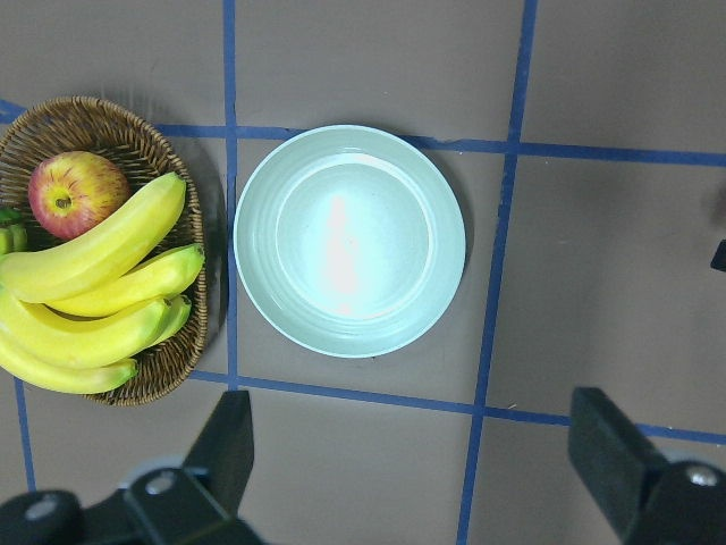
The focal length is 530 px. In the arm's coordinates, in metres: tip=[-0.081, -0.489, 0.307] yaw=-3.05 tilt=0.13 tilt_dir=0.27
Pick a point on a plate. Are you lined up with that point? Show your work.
Plate: pixel (348, 227)
Where the gripper would land: (438, 237)
Offset right in the picture ≈ -0.077 m
Offset up in the picture ≈ 0.008 m
Picture right, in the arm's axes = (cos(yaw), sin(yaw)) = (cos(-3.05), sin(-3.05)) = (-0.996, -0.091)
Picture up, in the arm's axes = (-sin(yaw), cos(yaw)) = (0.091, -0.996)
Move = offset right * picture right + offset up * picture up = -0.077 * (-0.996, -0.091) + 0.008 * (0.091, -0.996) = (0.077, -0.001) m
Goal = tip + move = (-0.081, -0.489) + (0.077, -0.001) = (-0.004, -0.490) m
Distance to move = sqrt(0.077^2 + (-0.001)^2) = 0.077 m
Lined up (within 0.02 m)? 0.077 >= 0.02, so no
